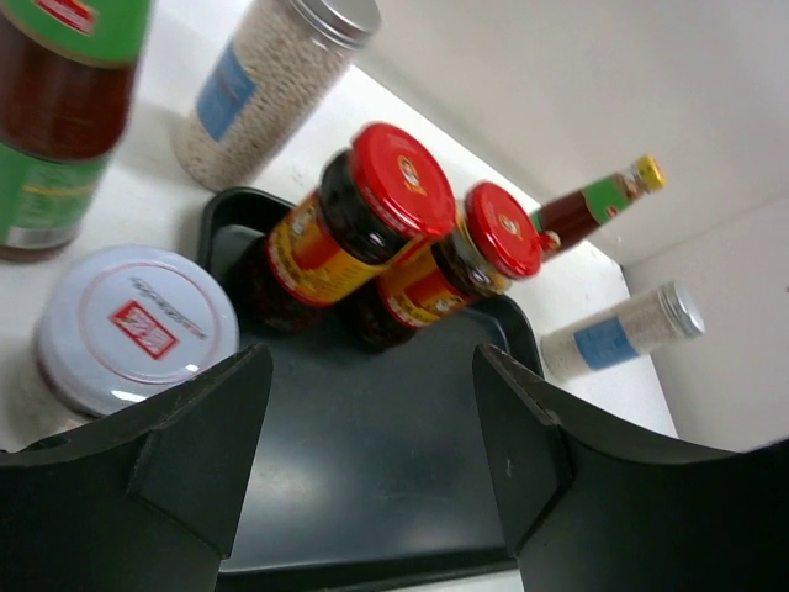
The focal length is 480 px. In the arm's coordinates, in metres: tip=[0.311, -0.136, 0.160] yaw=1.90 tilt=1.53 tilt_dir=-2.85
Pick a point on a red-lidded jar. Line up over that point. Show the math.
Red-lidded jar: pixel (494, 247)
Going straight down, the gripper lands at: (181, 467)
Error right in the image ≈ 0.093 m
Error up in the image ≈ 0.109 m
Image right, in the arm's axes = (cos(yaw), sin(yaw)) = (cos(1.90), sin(1.90)) = (-0.323, 0.946)
Image up, in the arm's axes = (-sin(yaw), cos(yaw)) = (-0.946, -0.323)
Move = error right × image right + error up × image up = 0.093 × (-0.323, 0.946) + 0.109 × (-0.946, -0.323) = (-0.133, 0.053) m
Goal = tip + move = (0.311, -0.136) + (-0.133, 0.053) = (0.178, -0.083) m
Length of the move = √((-0.133)² + 0.053²) = 0.143 m
Lined up before the move (within 0.02 m)? 0.143 ≥ 0.02, so no
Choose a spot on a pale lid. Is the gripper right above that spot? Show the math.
Pale lid: pixel (136, 321)
Going straight down, the gripper lands at: (181, 467)
Error right in the image ≈ -0.057 m
Error up in the image ≈ 0.014 m
Image right, in the arm's axes = (cos(yaw), sin(yaw)) = (cos(1.90), sin(1.90)) = (-0.323, 0.946)
Image up, in the arm's axes = (-sin(yaw), cos(yaw)) = (-0.946, -0.323)
Move = error right × image right + error up × image up = -0.057 × (-0.323, 0.946) + 0.014 × (-0.946, -0.323) = (0.005, -0.058) m
Goal = tip + move = (0.311, -0.136) + (0.005, -0.058) = (0.316, -0.194) m
Length of the move = √(0.005² + (-0.058)²) = 0.058 m
Lined up (within 0.02 m)? 0.058 ≥ 0.02, so no
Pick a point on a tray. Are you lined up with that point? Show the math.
Tray: pixel (371, 490)
Going straight down, the gripper lands at: (181, 467)
Error right in the image ≈ 0.122 m
Error up in the image ≈ 0.011 m (as if seen from straight overhead; perspective puts the point's pixel below the landing spot)
Image right, in the arm's axes = (cos(yaw), sin(yaw)) = (cos(1.90), sin(1.90)) = (-0.323, 0.946)
Image up, in the arm's axes = (-sin(yaw), cos(yaw)) = (-0.946, -0.323)
Move = error right × image right + error up × image up = 0.122 × (-0.323, 0.946) + 0.011 × (-0.946, -0.323) = (-0.050, 0.112) m
Goal = tip + move = (0.311, -0.136) + (-0.050, 0.112) = (0.261, -0.024) m
Length of the move = √((-0.050)² + 0.112²) = 0.123 m
Lined up (within 0.02 m)? 0.123 ≥ 0.02, so no
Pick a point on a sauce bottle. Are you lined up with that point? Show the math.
Sauce bottle: pixel (568, 218)
Going straight down, the gripper lands at: (181, 467)
Error right in the image ≈ 0.258 m
Error up in the image ≈ 0.260 m
Image right, in the arm's axes = (cos(yaw), sin(yaw)) = (cos(1.90), sin(1.90)) = (-0.323, 0.946)
Image up, in the arm's axes = (-sin(yaw), cos(yaw)) = (-0.946, -0.323)
Move = error right × image right + error up × image up = 0.258 × (-0.323, 0.946) + 0.260 × (-0.946, -0.323) = (-0.329, 0.160) m
Goal = tip + move = (0.311, -0.136) + (-0.329, 0.160) = (-0.018, 0.024) m
Length of the move = √((-0.329)² + 0.160²) = 0.366 m
Lined up (within 0.02 m)? 0.366 ≥ 0.02, so no
